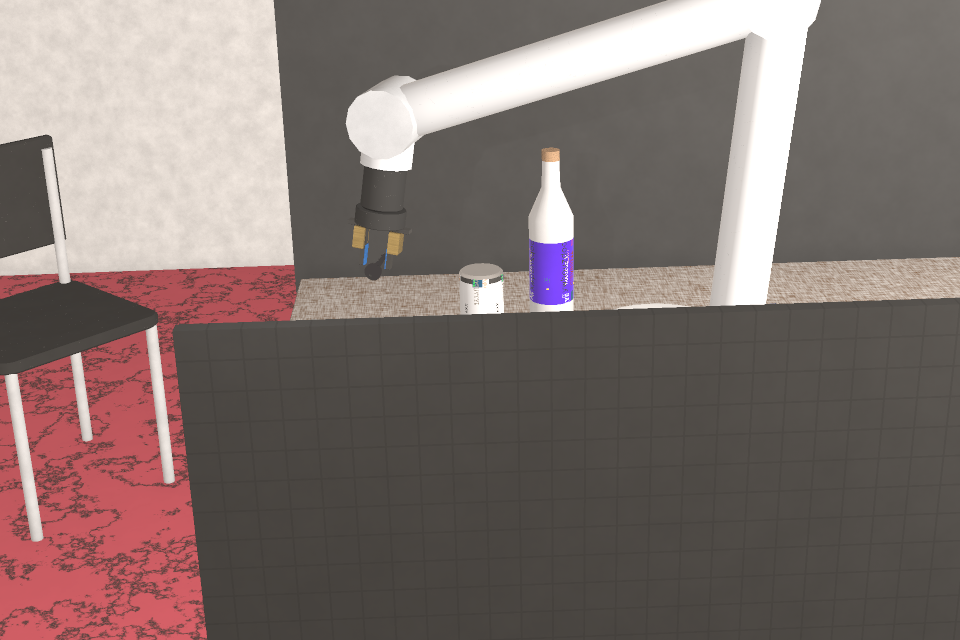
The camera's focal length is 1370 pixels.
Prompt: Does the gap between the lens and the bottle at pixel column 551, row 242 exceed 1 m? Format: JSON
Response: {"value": true}

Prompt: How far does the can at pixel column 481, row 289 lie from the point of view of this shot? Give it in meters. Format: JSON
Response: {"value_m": 2.27}

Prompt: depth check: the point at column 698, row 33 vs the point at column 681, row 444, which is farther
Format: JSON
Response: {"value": "point at column 698, row 33"}

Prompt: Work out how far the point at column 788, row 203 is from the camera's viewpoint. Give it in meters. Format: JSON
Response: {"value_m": 2.58}

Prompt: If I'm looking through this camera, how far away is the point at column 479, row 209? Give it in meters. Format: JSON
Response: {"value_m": 2.57}

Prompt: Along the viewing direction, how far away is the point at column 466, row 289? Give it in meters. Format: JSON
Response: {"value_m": 2.28}

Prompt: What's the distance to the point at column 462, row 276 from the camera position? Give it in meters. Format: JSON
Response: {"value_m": 2.28}

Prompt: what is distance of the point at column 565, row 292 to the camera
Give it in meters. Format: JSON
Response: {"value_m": 2.33}

